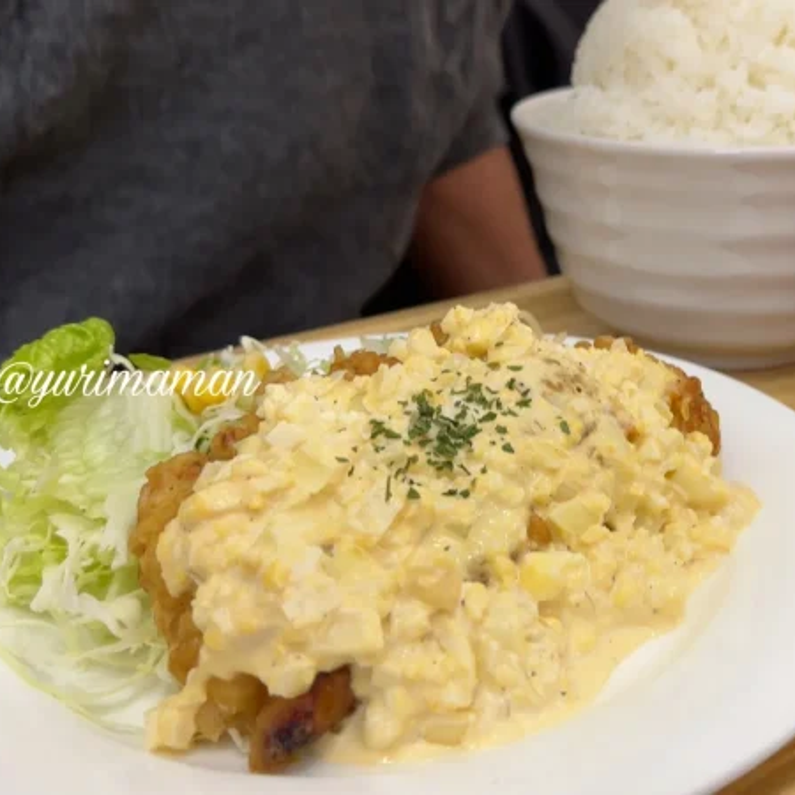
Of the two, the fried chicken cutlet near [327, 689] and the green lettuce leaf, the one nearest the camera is the fried chicken cutlet.
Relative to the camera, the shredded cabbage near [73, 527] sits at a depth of 44 cm.
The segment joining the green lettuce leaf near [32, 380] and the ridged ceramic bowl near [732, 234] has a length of 24 cm.
